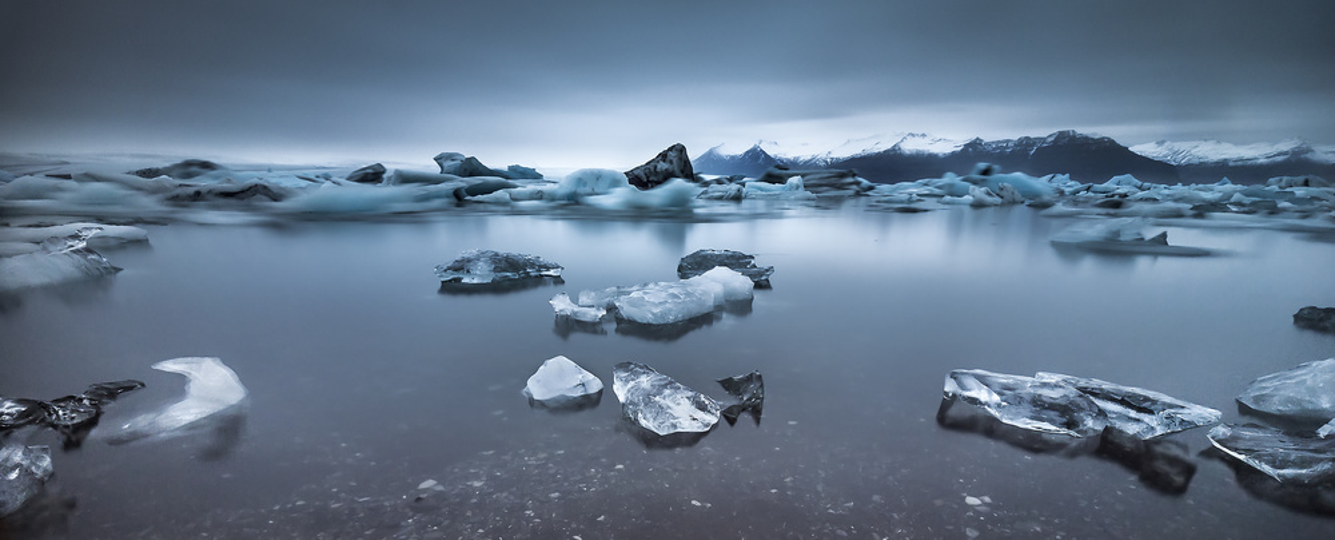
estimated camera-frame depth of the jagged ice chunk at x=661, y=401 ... 3.06 meters
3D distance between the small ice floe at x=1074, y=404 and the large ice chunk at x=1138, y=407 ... 0.29 meters
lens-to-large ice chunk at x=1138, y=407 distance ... 3.04 meters
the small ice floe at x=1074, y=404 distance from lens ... 3.06 meters
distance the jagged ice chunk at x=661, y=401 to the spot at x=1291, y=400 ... 3.09 meters
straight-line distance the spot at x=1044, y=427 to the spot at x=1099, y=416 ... 0.25 meters
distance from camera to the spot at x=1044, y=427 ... 3.01 meters
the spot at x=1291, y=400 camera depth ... 3.19 meters
